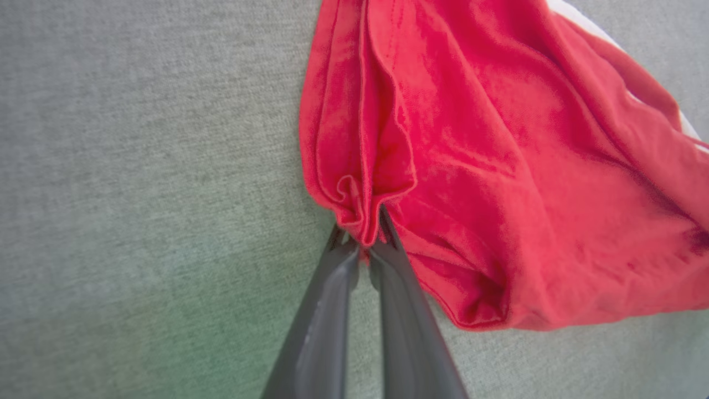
- how far between the garment @ column 498, row 194 and the spot at pixel column 368, row 379
Answer in metres. Round it.
- ~0.09 m
- What's the distance between the spot at pixel column 143, row 205 and the spot at pixel column 257, row 75 (metres)? Round it.
- ~0.06 m
- Is the spot at pixel column 368, row 379 farther from the camera than the spot at pixel column 409, row 285, or is it the other way around?
- the spot at pixel column 368, row 379
- How far back from the lens is the garment @ column 498, row 194 (metres)? Round it.
- ~0.10 m
